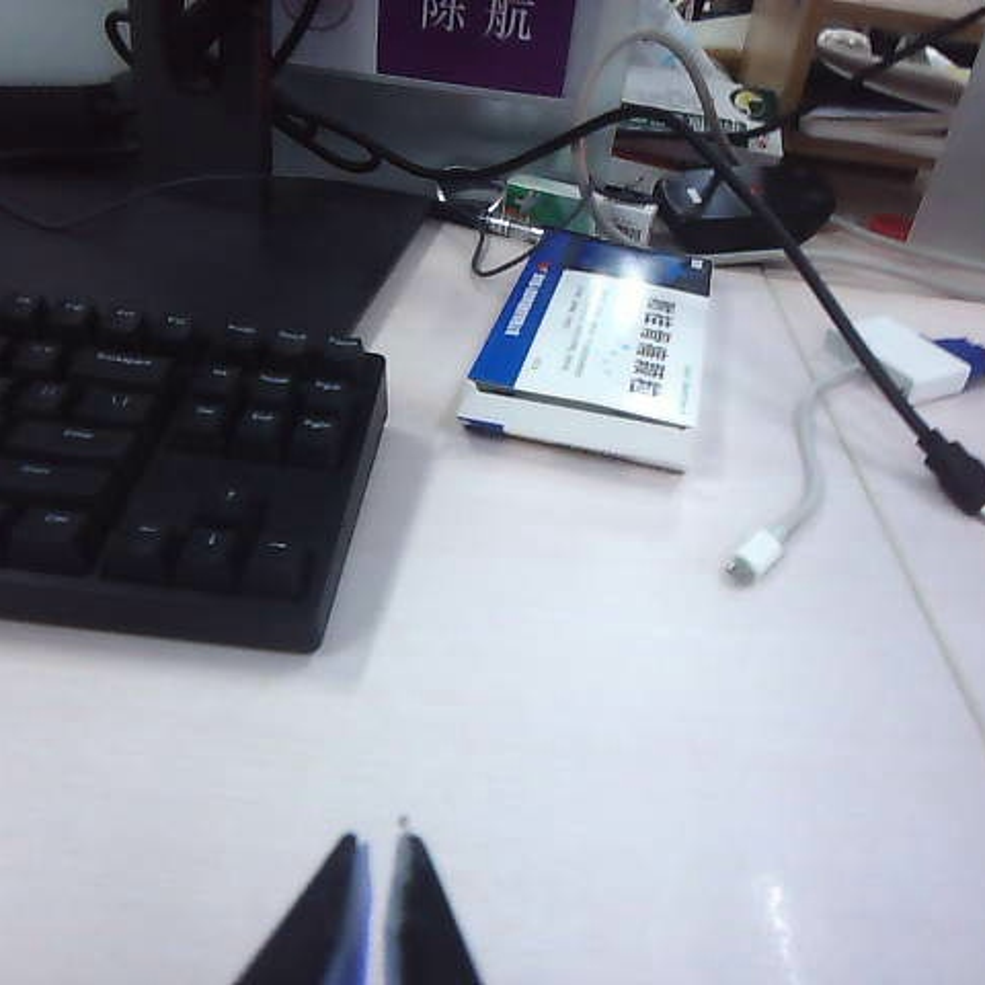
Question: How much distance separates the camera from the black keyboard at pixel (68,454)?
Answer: 11.6 in

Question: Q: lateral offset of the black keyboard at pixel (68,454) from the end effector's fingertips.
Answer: 4.7 in left

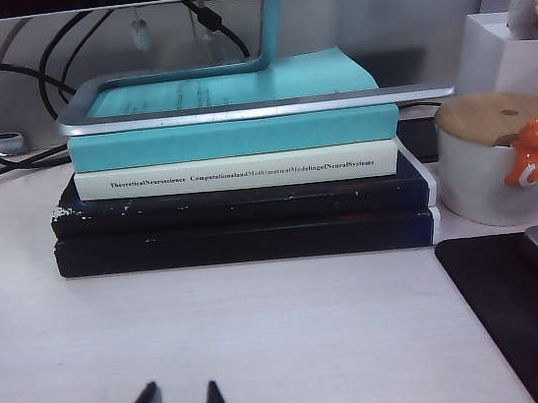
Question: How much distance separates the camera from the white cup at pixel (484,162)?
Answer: 13.3 in

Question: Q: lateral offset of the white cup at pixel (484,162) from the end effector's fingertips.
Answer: 7.7 in right

